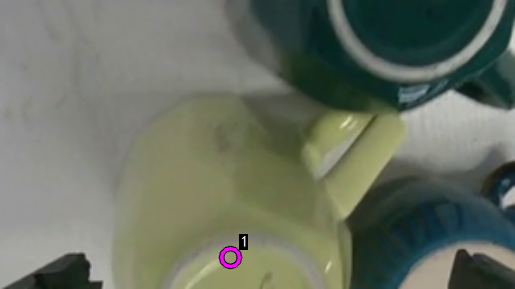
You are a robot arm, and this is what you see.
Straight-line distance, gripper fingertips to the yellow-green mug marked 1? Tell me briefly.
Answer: Distance is 2.5 cm.
